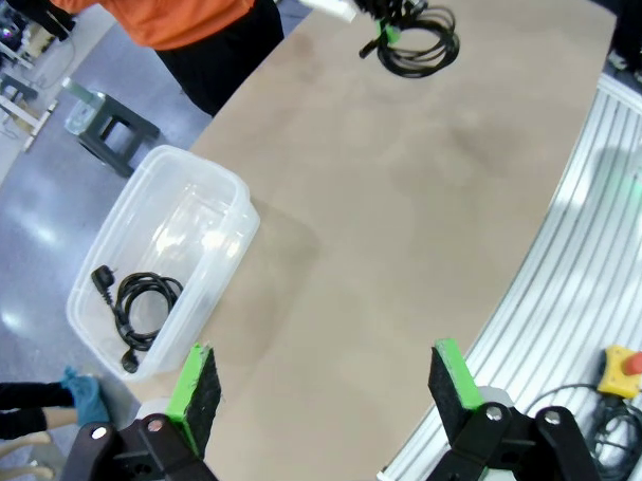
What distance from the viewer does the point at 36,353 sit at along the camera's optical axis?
1.791 m

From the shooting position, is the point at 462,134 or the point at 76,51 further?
the point at 76,51

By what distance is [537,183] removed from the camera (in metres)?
0.516

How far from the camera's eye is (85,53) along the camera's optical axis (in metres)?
2.614

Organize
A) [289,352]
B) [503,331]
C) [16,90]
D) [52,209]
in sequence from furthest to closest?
[16,90]
[52,209]
[503,331]
[289,352]

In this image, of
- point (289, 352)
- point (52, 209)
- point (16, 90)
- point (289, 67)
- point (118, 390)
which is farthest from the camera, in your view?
point (16, 90)

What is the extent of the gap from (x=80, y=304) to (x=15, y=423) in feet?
3.785

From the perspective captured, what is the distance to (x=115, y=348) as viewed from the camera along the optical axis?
52.9 centimetres

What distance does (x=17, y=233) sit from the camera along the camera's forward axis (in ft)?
7.047

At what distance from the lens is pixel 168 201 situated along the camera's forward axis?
2.067ft

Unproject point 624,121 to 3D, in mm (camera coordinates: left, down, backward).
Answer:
(-681, -276, -639)

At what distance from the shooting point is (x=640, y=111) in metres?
0.635

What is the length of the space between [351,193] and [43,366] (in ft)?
7.202

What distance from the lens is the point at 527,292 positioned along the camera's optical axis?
1.983ft

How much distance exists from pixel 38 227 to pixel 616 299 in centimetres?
287.7

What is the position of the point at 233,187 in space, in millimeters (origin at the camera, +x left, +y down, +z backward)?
(125, -76, -536)

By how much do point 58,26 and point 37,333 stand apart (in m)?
2.809

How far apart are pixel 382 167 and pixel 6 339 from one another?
8.824 feet

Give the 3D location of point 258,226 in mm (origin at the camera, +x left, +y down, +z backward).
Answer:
(100, -22, -607)

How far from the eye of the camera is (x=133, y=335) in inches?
21.04

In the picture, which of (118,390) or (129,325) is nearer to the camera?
(129,325)

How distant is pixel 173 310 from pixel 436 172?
0.426m

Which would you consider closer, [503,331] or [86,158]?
[503,331]
